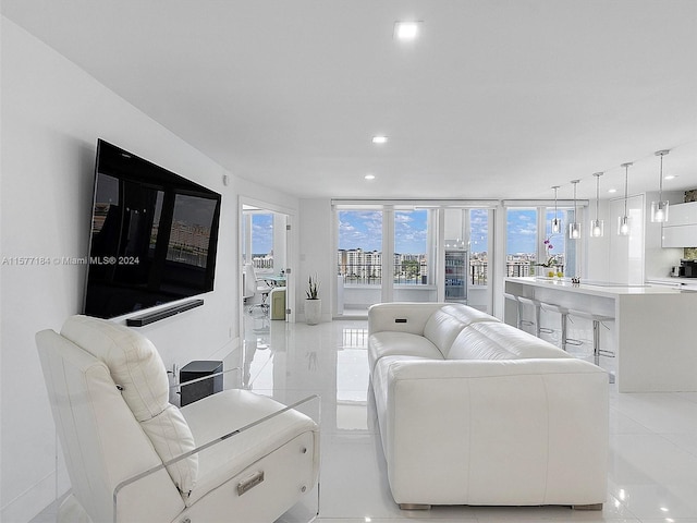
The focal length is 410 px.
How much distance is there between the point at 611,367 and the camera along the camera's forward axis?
4.72 metres

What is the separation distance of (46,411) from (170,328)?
1482 millimetres

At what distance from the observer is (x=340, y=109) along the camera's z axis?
2922mm

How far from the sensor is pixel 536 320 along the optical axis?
591 centimetres

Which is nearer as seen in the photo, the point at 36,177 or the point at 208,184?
the point at 36,177

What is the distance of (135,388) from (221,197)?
3.41 m

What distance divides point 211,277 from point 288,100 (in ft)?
7.04

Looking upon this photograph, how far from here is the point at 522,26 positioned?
1.84 meters

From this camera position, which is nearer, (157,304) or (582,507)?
(582,507)

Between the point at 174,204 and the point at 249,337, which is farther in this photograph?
the point at 249,337

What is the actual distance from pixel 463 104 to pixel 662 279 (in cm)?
606

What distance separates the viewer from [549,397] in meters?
1.98

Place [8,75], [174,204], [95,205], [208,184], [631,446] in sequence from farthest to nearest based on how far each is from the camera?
[208,184]
[174,204]
[631,446]
[95,205]
[8,75]

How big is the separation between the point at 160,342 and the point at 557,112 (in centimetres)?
357

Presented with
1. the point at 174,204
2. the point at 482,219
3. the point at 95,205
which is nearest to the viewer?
the point at 95,205

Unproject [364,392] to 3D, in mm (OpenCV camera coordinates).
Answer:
(146, 1217, 3764)

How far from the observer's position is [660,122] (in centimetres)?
318

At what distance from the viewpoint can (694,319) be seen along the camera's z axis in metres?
3.90

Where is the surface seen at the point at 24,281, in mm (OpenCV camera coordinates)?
(-1554, 97, 1946)

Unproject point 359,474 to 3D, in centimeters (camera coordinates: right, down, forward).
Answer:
(7, 126, 239)

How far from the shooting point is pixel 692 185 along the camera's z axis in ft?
20.7

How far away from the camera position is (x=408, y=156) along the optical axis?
434 centimetres

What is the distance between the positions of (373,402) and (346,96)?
8.11 feet
